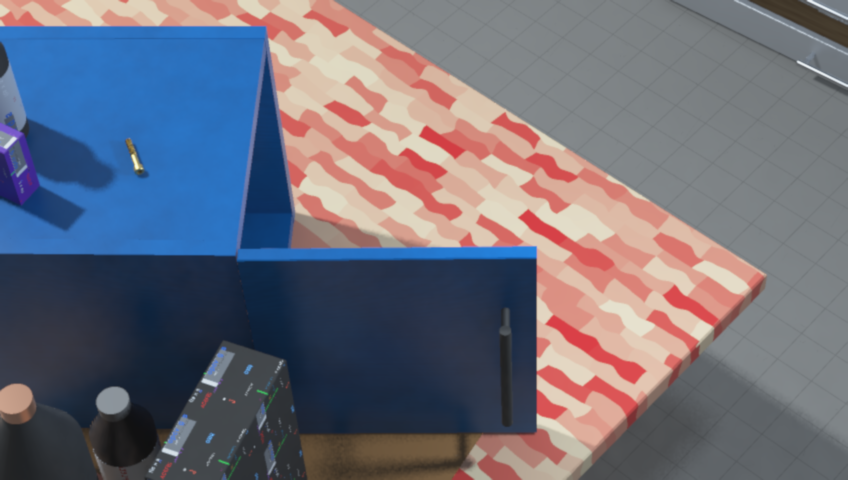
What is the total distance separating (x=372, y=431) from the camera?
75.43 inches

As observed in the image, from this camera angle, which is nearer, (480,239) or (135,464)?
(135,464)

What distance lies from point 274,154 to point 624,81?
1181mm

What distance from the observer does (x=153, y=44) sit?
187.1cm

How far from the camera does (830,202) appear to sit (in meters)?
2.90

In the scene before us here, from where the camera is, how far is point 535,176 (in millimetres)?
2124

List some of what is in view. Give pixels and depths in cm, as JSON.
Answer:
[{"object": "bolt", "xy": [134, 158], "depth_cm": 177.0}]

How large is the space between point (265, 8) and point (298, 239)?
1.191ft

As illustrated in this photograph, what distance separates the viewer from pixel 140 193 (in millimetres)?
1753

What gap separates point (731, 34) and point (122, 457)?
5.411 feet

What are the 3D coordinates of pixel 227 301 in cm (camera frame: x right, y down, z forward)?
(-18.1, 5.7, 175.8)

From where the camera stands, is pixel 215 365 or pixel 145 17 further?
pixel 145 17

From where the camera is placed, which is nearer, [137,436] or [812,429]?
[137,436]

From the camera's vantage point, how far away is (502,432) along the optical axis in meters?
1.91

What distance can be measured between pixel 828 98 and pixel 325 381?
1.44 meters

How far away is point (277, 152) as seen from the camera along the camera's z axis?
6.571 feet

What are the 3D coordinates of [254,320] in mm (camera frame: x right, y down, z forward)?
(-158, 75, 1770)

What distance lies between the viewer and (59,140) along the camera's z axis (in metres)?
1.80
